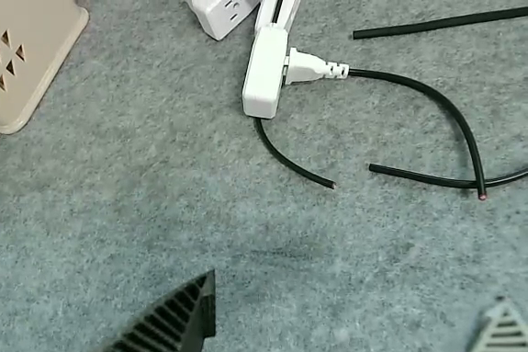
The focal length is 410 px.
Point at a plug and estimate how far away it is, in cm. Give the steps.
Position in the image: (312, 67)
Opposite edges: (287, 65), (347, 72)
Size in pixels = √((347 − 287)² + (72 − 65)²) = 60 px
Physical size ≈ 3.9 cm
Depth = focal length × physical size ÷ size in pixels = 410 × 3.9 ÷ 60 = 26.6 cm
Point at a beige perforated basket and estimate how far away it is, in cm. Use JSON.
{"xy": [5, 55], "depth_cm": 32.8}
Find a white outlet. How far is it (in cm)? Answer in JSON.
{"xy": [264, 77], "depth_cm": 24.3}
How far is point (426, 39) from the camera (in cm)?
25.5
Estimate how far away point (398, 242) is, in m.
0.211
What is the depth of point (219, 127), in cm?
28.2
